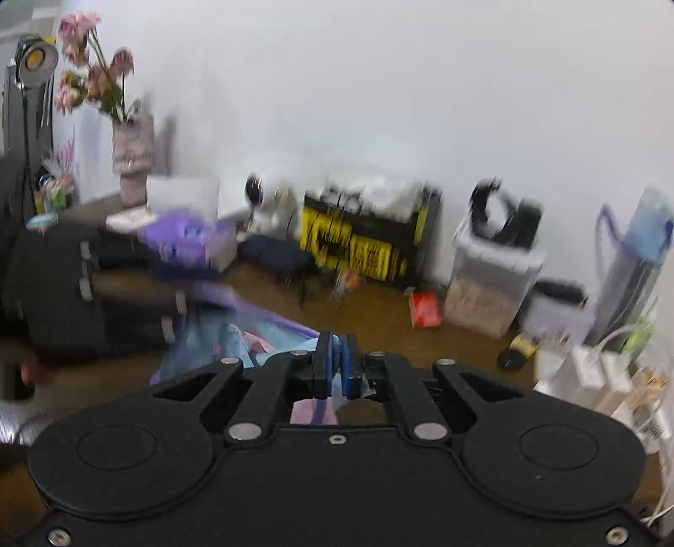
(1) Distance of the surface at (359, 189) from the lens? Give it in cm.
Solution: 45.7 centimeters
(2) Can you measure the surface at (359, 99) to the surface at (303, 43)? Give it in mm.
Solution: 157 millimeters
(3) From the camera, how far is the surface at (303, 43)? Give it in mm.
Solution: 442 millimeters
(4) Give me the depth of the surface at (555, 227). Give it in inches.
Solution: 13.8 inches
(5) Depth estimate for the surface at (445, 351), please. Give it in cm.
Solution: 35.8 centimeters
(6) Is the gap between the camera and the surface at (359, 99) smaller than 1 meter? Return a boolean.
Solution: true
